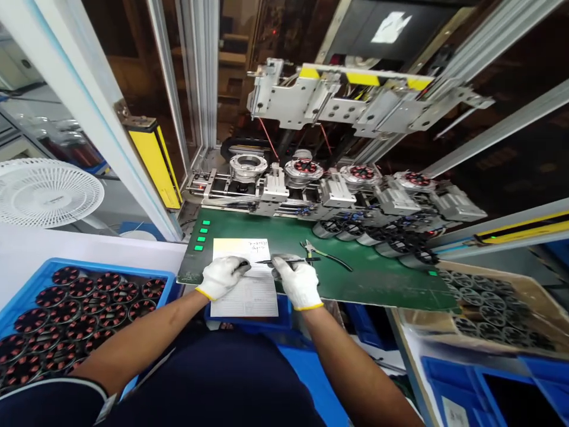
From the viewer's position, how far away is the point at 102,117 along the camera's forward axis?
17.4 centimetres

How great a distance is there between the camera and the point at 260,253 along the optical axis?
1.722 feet

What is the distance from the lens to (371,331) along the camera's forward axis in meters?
0.98

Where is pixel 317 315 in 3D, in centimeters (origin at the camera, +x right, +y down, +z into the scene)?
(5.4, 23.8, 35.7)

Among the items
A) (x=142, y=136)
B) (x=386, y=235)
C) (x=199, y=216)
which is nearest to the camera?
(x=142, y=136)

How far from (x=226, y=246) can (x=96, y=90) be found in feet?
1.53

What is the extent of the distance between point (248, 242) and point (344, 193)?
0.29m

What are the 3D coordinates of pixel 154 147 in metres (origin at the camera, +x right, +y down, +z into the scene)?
(-0.189, -0.131, 0.234)

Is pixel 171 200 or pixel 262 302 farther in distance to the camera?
pixel 262 302

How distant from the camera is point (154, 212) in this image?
41.6 cm

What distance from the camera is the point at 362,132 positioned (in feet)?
2.19

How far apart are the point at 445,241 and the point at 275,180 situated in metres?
0.73

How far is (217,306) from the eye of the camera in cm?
41.4

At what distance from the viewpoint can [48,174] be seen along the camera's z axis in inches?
12.56

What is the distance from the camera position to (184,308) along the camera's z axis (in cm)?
32.4

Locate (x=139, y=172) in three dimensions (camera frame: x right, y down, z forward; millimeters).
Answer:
(-255, -97, 276)

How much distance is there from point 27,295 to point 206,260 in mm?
469

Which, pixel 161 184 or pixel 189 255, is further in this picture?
pixel 189 255

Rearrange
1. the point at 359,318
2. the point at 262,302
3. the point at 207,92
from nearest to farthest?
the point at 262,302
the point at 207,92
the point at 359,318

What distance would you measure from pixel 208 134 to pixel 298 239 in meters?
0.87

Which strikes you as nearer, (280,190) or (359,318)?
(280,190)

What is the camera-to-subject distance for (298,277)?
375 millimetres

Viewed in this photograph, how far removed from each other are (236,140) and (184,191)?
52.7 centimetres
